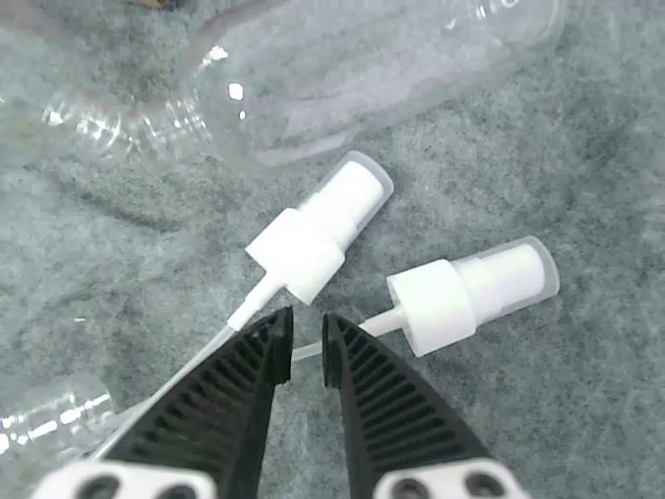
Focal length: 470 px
Work out how far the surface at 496,70 is from the camera's viewpoint. Write numbers in words.
Fifteen centimetres.

Work out how far the surface at 309,47 is from the camera's viewpoint. Write numbers in words.
Fifteen centimetres.

Work out how far the surface at 181,412 is from the camera's viewpoint. Write numbers in words.
Nine centimetres.

Work out how far the surface at 16,406 is from the camera's viewpoint. Write numbers in words.
Fourteen centimetres.

Work out how far the surface at 15,288 is from the camera's viewpoint. Write numbers in words.
Fourteen centimetres.

